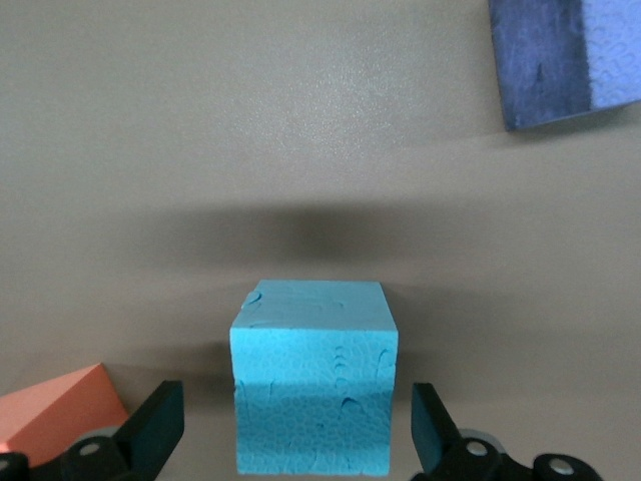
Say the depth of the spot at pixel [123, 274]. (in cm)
The camera is 19.1 cm from the spot at pixel [123, 274].
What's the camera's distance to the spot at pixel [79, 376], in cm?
The camera is 19.1 cm from the spot at pixel [79, 376].
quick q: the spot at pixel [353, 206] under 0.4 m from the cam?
yes
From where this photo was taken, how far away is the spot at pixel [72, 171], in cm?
The spot at pixel [72, 171] sits about 18.1 cm away.
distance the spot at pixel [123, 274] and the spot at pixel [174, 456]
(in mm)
approx 105 mm
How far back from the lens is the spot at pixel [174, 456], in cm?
Roughly 21.1 cm from the viewpoint.
